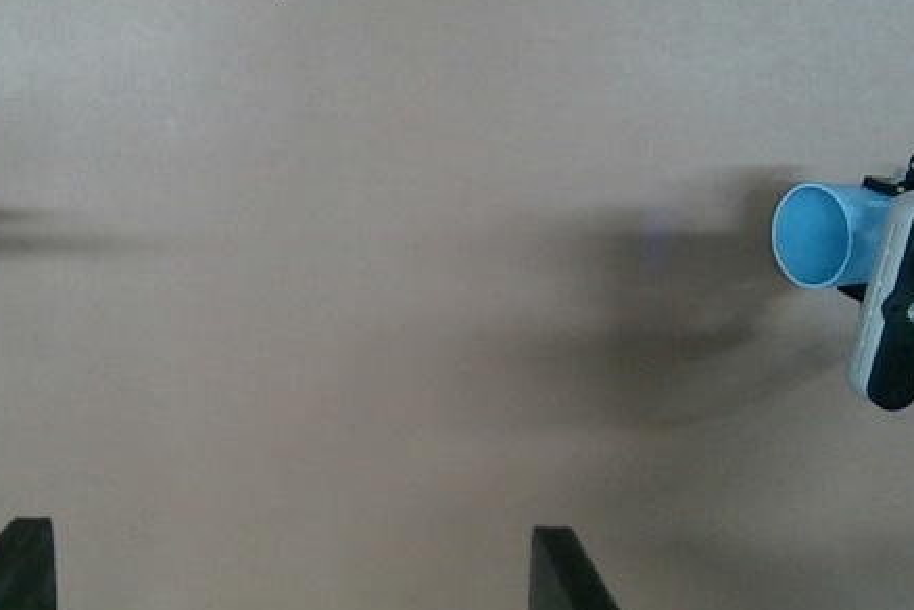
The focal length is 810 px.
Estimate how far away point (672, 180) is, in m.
0.63
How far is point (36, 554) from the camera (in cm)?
14.4
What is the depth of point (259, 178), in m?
0.63
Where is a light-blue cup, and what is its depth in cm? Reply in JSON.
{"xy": [827, 224], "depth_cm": 52.5}
